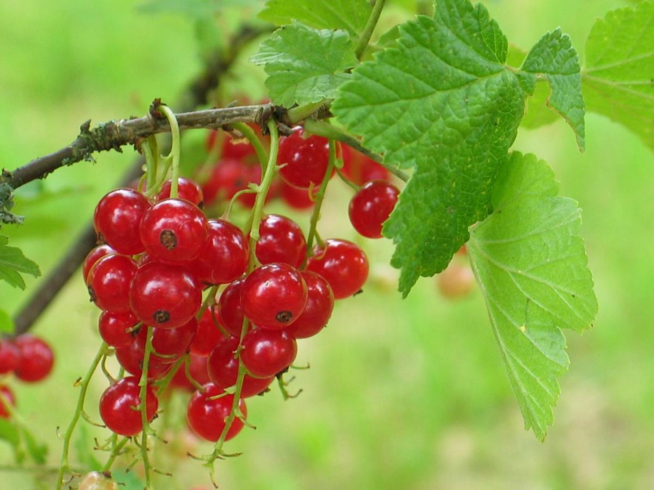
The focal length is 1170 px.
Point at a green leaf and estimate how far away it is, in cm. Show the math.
Position in the image: (532, 281)
Edges: (524, 156), (542, 438)
Size in pixels = √((542 − 524)² + (438 − 156)²) = 283 px
Real size ≈ 3.9 cm
Distance from the camera = focal length × real size ÷ size in pixels = 1170 × 3.9 ÷ 283 = 16.1 cm
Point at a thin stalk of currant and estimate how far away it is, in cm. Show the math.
Position in the image: (251, 265)
Edges: (212, 480), (274, 122)
Size in pixels = √((274 − 212)² + (480 − 122)²) = 363 px
Real size ≈ 4.8 cm
Distance from the camera = focal length × real size ÷ size in pixels = 1170 × 4.8 ÷ 363 = 15.5 cm
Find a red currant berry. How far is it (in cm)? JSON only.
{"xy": [164, 295], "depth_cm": 15.0}
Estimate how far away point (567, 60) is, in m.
0.158
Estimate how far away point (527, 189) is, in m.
0.160
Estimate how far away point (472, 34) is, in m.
0.153
